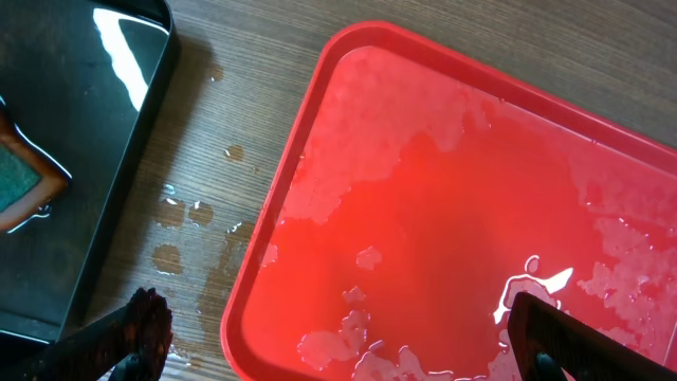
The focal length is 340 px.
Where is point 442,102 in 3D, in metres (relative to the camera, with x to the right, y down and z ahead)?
(0.087, -0.075, 0.290)

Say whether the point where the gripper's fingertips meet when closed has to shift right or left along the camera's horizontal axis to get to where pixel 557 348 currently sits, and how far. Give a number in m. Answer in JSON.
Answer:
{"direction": "right", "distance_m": 0.049}

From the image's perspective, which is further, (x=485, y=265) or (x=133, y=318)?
(x=485, y=265)

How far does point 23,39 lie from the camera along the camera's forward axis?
249 mm

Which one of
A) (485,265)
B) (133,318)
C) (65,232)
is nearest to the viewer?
(133,318)

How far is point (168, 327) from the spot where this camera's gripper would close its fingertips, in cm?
4.8

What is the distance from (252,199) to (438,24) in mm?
215

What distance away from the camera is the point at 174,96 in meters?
0.27

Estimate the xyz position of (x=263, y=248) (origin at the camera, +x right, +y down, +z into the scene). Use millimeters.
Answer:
(-59, 44, 268)

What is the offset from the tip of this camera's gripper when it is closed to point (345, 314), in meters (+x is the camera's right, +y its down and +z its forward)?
(0.006, 0.067, 0.184)

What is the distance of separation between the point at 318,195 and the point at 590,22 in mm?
293

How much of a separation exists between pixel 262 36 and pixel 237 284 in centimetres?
19.5

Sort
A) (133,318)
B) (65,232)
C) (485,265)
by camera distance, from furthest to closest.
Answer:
(485,265), (65,232), (133,318)

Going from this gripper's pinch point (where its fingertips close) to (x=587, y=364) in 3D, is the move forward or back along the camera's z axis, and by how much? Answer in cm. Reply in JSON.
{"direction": "back", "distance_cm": 3.0}

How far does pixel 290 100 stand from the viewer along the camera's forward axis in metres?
0.28

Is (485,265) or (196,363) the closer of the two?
(196,363)

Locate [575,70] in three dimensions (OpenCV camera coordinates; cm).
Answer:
(21.5, -11.0, 30.8)

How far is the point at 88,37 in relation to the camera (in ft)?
0.83

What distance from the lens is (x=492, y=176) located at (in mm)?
295

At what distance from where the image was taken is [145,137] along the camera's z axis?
0.25 meters

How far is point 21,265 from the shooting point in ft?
0.82

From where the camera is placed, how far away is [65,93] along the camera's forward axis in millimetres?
252

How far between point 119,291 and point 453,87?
313 millimetres

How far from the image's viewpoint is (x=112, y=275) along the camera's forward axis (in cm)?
25.9

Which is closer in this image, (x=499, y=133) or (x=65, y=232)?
(x=65, y=232)

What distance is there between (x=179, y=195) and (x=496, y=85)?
274 mm

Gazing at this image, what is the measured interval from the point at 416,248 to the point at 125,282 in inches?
9.06
